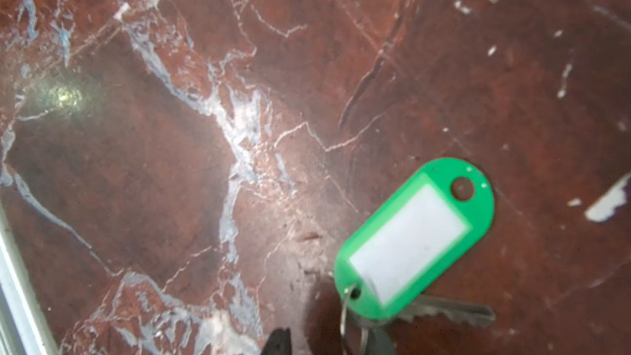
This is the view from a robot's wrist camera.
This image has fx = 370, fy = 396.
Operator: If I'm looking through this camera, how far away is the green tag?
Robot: 0.097 m.
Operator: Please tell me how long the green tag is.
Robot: 0.049 m.
